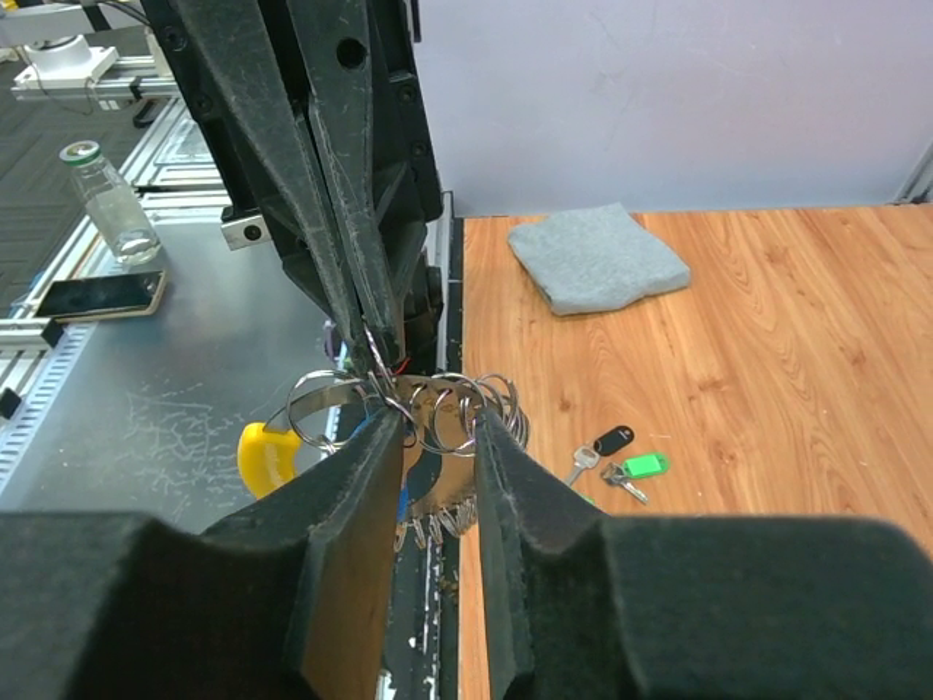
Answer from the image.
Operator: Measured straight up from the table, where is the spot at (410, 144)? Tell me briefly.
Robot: The spot at (410, 144) is 17.0 in above the table.
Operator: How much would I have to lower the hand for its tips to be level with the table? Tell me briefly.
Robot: The fingertips are 15.9 in off the table.
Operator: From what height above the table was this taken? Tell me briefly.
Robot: The camera is 20.8 in above the table.
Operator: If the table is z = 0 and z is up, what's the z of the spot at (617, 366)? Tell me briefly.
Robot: Relative to the table, the height of the spot at (617, 366) is 0.0 in.
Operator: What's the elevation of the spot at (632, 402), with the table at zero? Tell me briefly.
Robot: Measured up from the table, the spot at (632, 402) is at 0.0 in.
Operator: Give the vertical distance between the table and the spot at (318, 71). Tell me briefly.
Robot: Relative to the table, the height of the spot at (318, 71) is 18.3 in.
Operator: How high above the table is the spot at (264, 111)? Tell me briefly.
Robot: Measured up from the table, the spot at (264, 111) is at 18.1 in.
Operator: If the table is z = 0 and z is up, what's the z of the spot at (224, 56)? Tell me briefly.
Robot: The spot at (224, 56) is 18.5 in above the table.
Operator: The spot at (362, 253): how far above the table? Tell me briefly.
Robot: Measured up from the table, the spot at (362, 253) is at 17.2 in.
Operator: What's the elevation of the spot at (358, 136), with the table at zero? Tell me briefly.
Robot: Relative to the table, the height of the spot at (358, 136) is 17.9 in.
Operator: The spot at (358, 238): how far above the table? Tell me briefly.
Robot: Relative to the table, the height of the spot at (358, 238) is 17.3 in.
